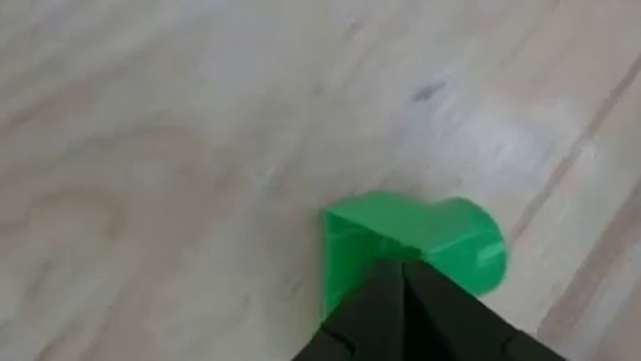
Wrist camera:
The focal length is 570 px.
how far is the point at 212,87 from the point at 94,103 in real life
I need it in centimeters.
2.2 centimeters
Say the depth of the point at 610,286. I need it in centimeters.
22.5 centimeters
In three-dimensional space, how far apart are the point at 610,286 and the point at 367,97? I need it in centimeters.
15.5 centimeters
Relative to the camera, is the point at 483,169 nearer than the point at 44,4? True or false?
False
From this vantage point, how far off is the point at 212,87? I need it in centimeters.
11.1 centimeters
If I'm looking through this camera, how far away is the point at 430,265? I need it in centimeters.
10.2 centimeters
Between the point at 44,4 and the point at 483,169, how far is it? I need it in centimeters.
11.7 centimeters
What's the range from the camera to the point at 94,103? I need it in centimeters.
10.0 centimeters
